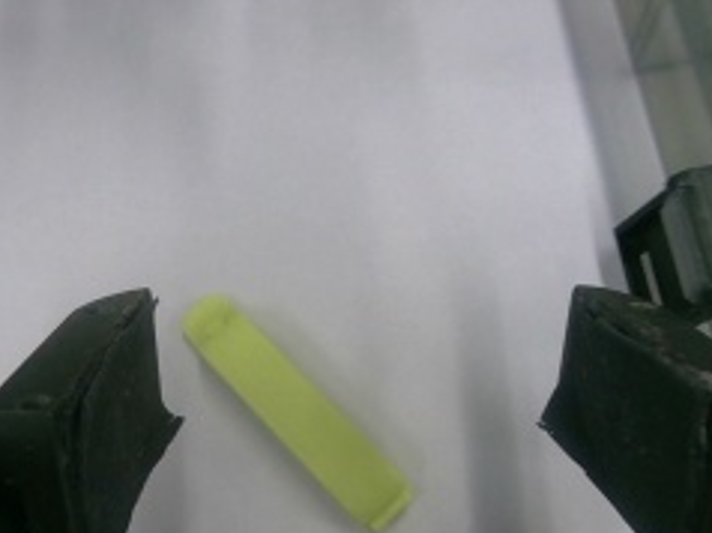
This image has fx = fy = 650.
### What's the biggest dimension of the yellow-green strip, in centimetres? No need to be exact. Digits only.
7

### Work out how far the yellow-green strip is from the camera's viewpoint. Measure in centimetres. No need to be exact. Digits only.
13

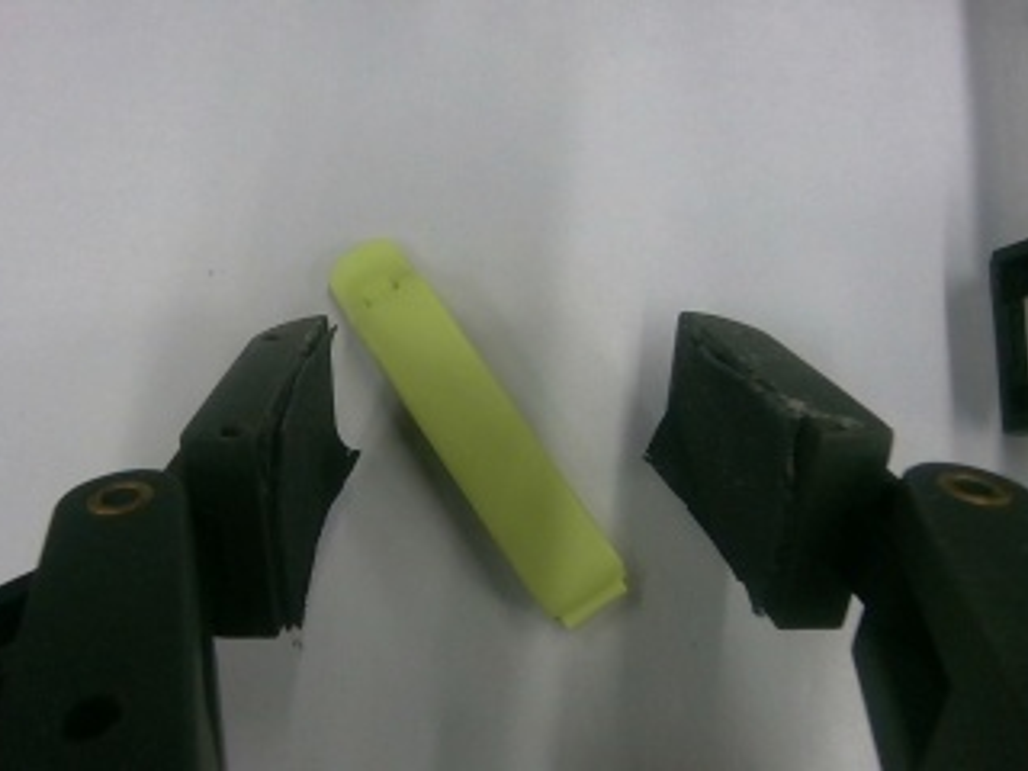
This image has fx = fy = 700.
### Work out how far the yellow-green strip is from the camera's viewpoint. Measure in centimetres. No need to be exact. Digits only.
9

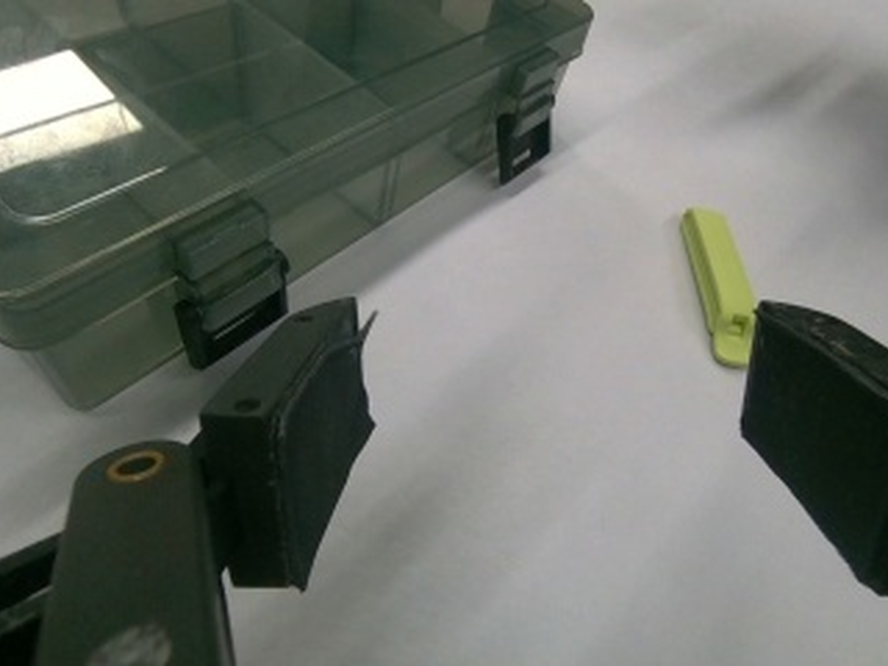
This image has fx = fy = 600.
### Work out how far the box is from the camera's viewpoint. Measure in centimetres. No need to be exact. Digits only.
13

